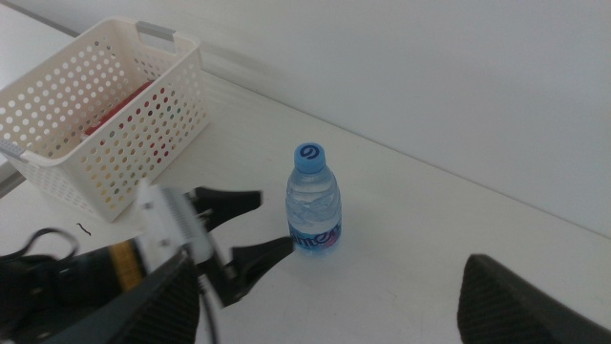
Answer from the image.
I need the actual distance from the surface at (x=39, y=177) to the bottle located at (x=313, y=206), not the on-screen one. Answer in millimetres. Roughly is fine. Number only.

352

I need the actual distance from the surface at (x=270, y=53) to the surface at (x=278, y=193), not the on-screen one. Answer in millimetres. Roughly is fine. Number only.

223

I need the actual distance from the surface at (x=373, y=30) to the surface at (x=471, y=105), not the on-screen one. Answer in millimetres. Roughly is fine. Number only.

150

